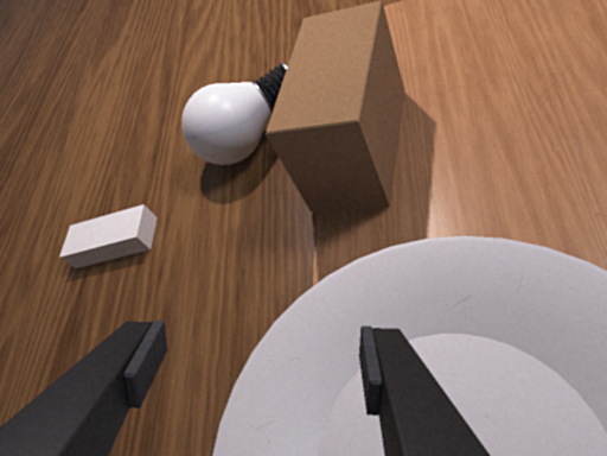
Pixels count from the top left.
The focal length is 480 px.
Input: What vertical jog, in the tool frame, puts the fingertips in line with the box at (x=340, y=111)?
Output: 0.03 m up
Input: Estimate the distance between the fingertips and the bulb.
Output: 0.23 m
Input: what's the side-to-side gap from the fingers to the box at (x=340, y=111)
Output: 0.02 m right
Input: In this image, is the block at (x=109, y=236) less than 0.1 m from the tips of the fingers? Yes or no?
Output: no
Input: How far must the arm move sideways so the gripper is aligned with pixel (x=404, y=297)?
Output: 0.05 m right
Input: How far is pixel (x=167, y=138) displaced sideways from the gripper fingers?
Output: 0.11 m left
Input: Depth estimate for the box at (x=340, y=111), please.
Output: 0.24 m
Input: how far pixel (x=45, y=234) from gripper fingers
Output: 0.35 m
